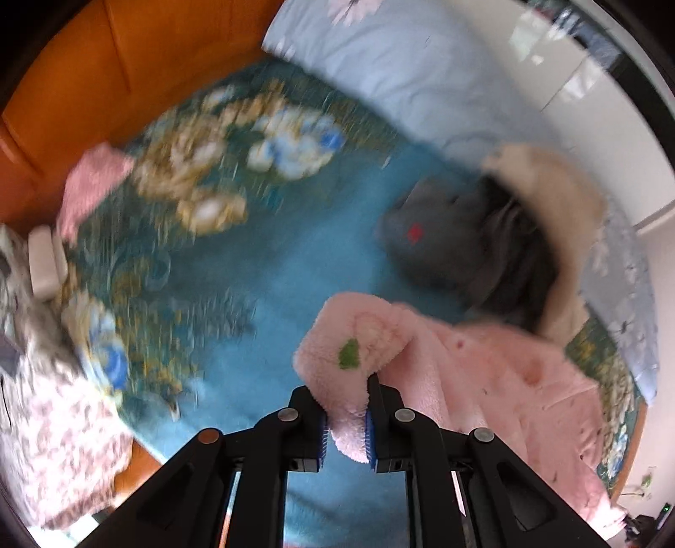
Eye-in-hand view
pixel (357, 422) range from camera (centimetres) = 9
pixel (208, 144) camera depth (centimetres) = 41
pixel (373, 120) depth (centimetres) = 49
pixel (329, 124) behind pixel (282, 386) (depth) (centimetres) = 17
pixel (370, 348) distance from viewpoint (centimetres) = 11
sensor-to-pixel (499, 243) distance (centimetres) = 32
